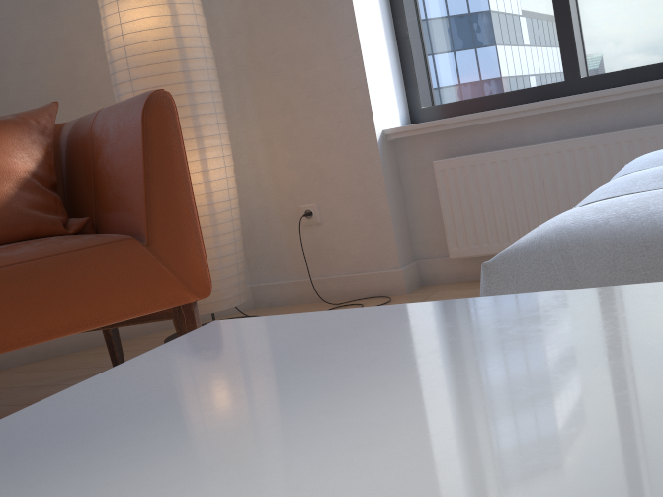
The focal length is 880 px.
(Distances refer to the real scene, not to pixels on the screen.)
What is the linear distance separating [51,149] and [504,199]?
147 centimetres

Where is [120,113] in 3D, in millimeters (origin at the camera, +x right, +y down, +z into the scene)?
(-546, -351, 2299)

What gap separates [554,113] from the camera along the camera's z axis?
296 cm

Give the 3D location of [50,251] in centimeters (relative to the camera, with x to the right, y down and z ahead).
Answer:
(-65, 1, 208)

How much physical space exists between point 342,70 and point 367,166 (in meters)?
0.35

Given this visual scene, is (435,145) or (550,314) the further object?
(435,145)

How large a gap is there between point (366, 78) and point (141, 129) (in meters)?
1.15

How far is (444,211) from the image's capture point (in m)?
3.10

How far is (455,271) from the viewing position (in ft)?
10.6

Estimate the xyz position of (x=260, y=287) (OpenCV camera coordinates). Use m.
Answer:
(-0.28, 0.15, 3.45)

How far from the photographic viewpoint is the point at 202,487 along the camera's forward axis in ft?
1.32

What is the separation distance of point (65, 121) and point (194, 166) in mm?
674

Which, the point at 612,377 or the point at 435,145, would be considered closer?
the point at 612,377

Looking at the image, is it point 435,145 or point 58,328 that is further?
point 435,145

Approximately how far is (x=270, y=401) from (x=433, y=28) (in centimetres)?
309

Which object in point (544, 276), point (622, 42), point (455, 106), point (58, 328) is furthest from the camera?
point (455, 106)

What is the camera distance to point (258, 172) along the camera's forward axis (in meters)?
3.37

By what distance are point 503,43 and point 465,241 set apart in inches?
32.0

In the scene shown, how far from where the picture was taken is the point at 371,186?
10.4ft

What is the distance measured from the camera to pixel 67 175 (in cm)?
266

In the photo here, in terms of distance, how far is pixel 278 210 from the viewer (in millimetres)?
3368

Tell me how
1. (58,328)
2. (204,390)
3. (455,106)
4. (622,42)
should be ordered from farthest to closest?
1. (455,106)
2. (622,42)
3. (58,328)
4. (204,390)

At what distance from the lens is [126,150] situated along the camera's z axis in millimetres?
2218
